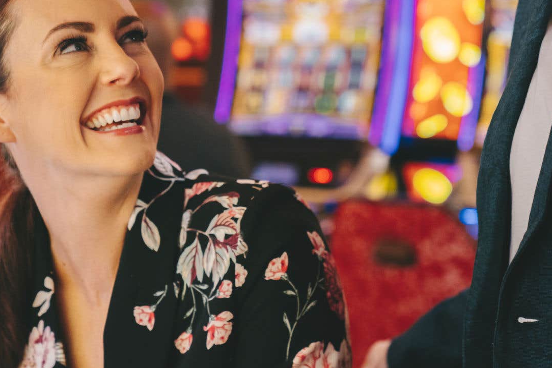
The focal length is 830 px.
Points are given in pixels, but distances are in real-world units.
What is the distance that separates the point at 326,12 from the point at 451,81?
0.68 m

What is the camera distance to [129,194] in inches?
47.1

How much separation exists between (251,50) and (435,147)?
1.00 meters

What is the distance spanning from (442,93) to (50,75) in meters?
2.62

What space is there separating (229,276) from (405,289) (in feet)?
3.27

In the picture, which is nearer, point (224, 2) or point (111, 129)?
point (111, 129)

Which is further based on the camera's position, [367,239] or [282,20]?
[282,20]

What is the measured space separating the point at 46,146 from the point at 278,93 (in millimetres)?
2803

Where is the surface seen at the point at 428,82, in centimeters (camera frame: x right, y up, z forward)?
(64, 43, 353)

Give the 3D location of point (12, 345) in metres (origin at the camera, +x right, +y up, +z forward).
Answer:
(-0.38, -0.23, 1.20)

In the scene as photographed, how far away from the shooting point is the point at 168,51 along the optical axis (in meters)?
2.88

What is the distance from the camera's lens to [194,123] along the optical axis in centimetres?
201

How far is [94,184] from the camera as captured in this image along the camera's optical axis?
3.70ft

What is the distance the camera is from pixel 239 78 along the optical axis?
3922mm

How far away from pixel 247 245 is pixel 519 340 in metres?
0.39

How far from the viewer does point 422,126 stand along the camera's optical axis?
11.6 feet

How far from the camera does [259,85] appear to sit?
389 cm

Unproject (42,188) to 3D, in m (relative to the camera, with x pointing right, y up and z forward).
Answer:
(-0.34, -0.01, 1.18)

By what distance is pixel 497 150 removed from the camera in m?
1.26

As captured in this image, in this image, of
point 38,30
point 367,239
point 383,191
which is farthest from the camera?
point 383,191

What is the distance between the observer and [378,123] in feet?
11.9

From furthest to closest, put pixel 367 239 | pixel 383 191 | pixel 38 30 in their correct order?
pixel 383 191, pixel 367 239, pixel 38 30
